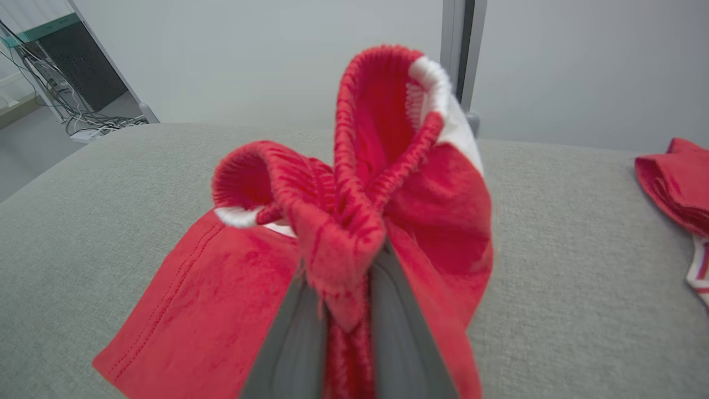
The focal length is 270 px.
**Question:** Tell me the distance from the viewpoint to the point at x=78, y=32.
(A) 2.41 meters (B) 1.50 meters (C) 0.93 meters (D) 3.88 meters
**Answer:** (B)

**Question:** What distance is the point at x=207, y=92 from the camera at?
(A) 0.52 meters (B) 1.66 meters (C) 0.77 meters (D) 1.13 meters
**Answer:** (C)

**Question:** Along the viewing direction, how far away is the point at x=108, y=85?
(A) 0.83 meters (B) 1.71 meters (C) 2.46 meters (D) 1.19 meters
**Answer:** (B)

**Question:** closer one? the point at x=68, y=134 / the point at x=478, y=90
(A) the point at x=68, y=134 (B) the point at x=478, y=90
**Answer:** (B)

